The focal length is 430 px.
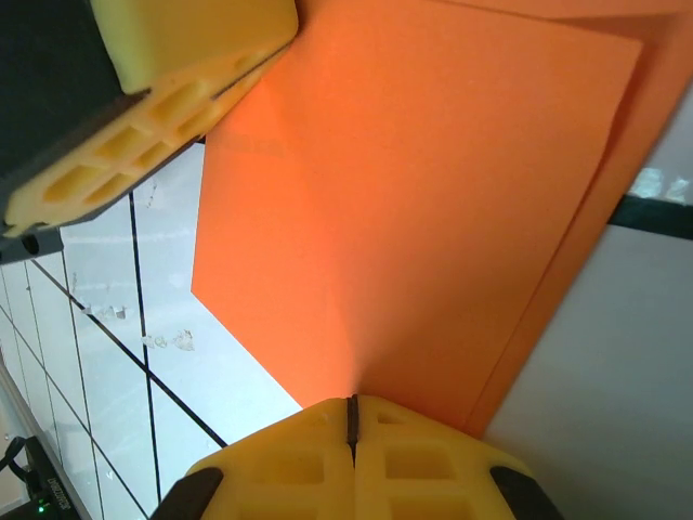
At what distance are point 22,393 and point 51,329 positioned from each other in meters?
0.23

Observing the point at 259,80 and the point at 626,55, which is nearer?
the point at 626,55

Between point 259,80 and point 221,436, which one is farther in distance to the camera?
point 221,436

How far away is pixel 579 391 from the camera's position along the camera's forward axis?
62mm

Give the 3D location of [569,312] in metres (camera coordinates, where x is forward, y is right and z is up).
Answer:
(0.060, 0.032, -0.007)

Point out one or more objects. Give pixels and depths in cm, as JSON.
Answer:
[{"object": "sheet", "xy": [422, 206], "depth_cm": 7.3}]

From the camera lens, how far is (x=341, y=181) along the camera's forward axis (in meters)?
0.08

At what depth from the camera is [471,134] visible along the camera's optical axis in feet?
0.21

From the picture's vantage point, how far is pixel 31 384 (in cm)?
39.4

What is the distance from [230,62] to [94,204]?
42 millimetres

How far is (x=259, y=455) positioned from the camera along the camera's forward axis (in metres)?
0.07

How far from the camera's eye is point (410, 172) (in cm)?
7.3

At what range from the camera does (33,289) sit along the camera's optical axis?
1.008 feet

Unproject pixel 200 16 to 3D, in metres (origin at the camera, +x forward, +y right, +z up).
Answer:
(0.061, -0.021, 0.036)

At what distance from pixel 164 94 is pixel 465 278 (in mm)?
55

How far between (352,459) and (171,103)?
65mm

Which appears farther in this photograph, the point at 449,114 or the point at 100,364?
the point at 100,364

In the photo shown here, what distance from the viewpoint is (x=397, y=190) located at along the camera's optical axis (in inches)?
2.98
